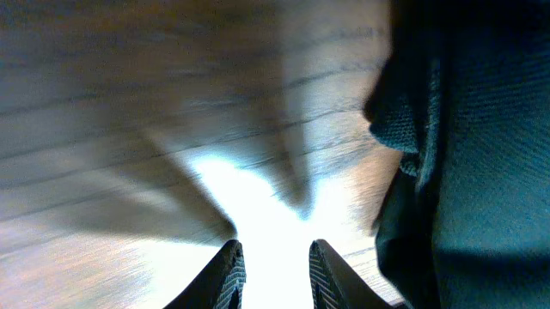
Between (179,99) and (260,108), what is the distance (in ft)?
0.059

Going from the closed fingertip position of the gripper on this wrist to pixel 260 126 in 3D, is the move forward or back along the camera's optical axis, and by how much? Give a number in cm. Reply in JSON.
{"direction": "back", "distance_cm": 2.8}

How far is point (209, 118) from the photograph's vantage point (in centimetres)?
6.1

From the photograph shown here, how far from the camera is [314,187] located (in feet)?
0.294

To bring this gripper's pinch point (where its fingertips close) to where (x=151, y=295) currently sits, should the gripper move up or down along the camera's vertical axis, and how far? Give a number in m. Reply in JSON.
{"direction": "down", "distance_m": 0.020}

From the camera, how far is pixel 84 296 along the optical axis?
9.2cm

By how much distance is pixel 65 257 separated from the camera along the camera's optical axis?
7.7 cm

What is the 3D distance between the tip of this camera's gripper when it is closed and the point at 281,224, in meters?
0.010

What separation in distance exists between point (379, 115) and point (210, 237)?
6.4 centimetres

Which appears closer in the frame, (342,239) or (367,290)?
(367,290)

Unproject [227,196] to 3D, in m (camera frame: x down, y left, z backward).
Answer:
(0.012, 0.015, -0.081)

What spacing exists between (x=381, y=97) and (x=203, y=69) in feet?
0.144

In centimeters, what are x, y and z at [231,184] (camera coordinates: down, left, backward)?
(0.8, 1.3, -7.8)

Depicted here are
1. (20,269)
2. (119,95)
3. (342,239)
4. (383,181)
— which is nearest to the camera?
(119,95)

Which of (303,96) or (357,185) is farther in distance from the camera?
(357,185)

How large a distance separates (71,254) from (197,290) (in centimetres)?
4.3

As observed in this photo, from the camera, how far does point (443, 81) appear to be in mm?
65

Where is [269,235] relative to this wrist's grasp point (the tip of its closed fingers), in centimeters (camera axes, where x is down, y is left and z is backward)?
(-0.4, 0.2, -0.6)

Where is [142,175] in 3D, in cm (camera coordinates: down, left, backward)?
(0.5, 3.2, -6.6)

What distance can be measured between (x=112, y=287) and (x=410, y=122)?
10.6 centimetres

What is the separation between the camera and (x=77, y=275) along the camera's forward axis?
83 mm

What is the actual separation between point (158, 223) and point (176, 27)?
5.4cm

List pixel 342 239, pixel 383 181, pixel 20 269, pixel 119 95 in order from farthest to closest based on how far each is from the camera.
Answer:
1. pixel 342 239
2. pixel 383 181
3. pixel 20 269
4. pixel 119 95

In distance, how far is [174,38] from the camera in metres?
0.050

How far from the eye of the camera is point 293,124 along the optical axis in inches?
2.74

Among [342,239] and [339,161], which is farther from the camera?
[342,239]

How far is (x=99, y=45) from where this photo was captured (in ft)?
0.152
